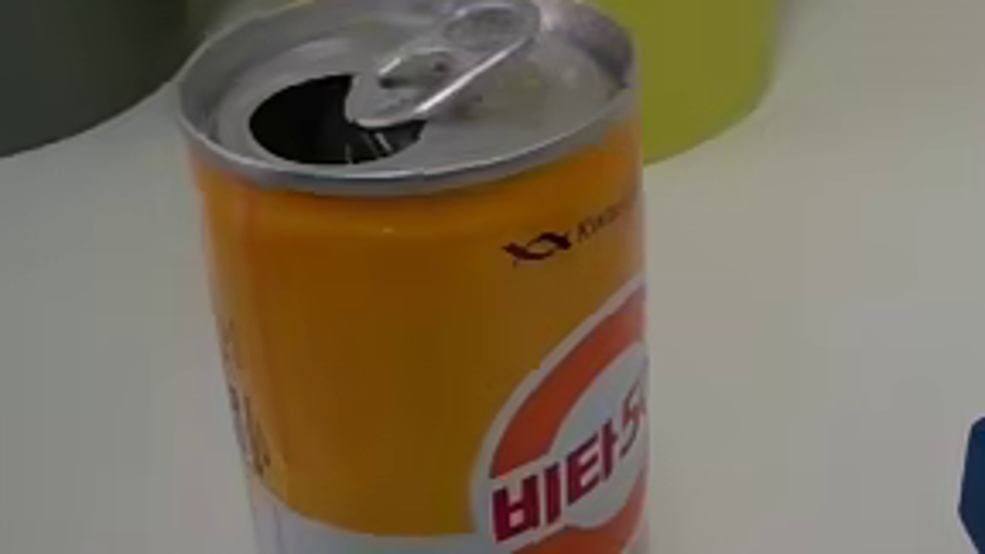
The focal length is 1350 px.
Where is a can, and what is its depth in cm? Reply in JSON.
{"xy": [429, 268], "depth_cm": 12.9}
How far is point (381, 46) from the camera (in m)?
0.155
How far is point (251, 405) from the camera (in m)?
0.146
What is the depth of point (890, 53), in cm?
45.6
